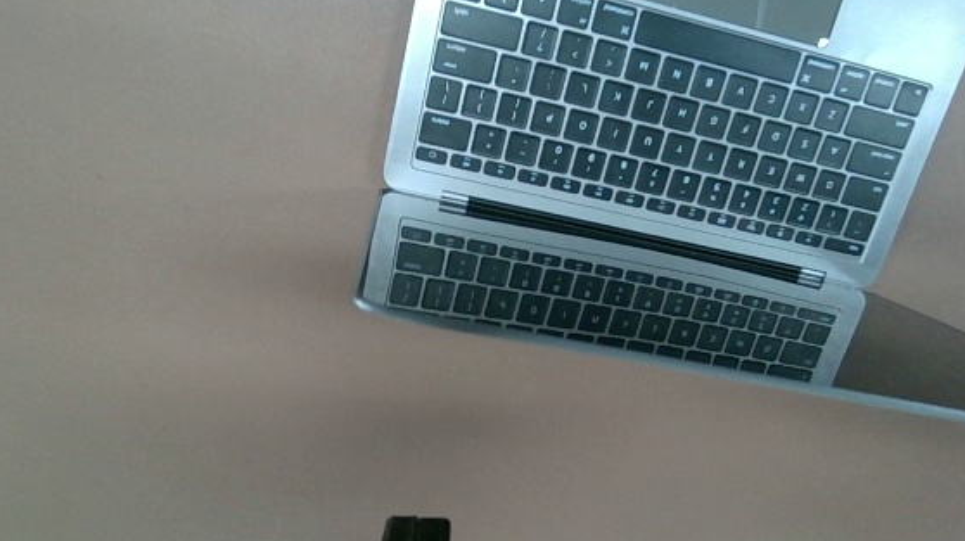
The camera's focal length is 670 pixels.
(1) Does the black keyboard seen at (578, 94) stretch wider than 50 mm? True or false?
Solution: True
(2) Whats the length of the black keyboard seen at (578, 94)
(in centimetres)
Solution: 27.1 cm
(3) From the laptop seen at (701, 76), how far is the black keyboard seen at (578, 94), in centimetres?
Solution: 6.7 cm
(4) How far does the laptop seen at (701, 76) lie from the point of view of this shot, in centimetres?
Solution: 35.5 cm
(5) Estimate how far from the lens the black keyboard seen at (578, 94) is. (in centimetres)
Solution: 35.3 cm
